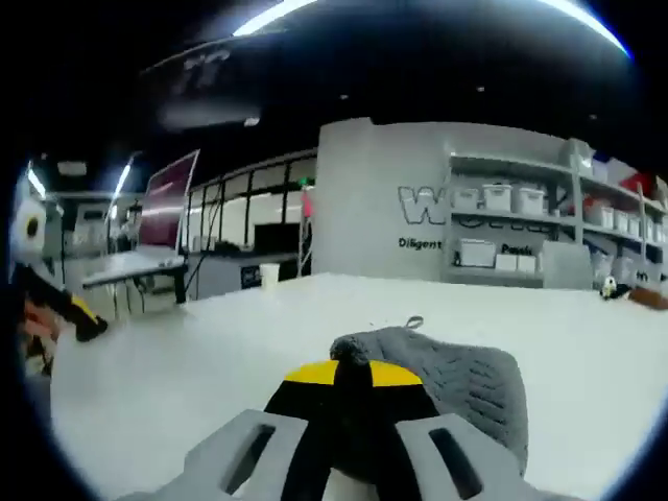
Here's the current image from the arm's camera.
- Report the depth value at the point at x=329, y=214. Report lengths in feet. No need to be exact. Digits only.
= 10
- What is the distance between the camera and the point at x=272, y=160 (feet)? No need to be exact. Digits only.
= 13
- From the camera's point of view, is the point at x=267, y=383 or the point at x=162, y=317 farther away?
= point at x=162, y=317
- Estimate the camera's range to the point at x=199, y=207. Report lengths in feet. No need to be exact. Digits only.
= 15
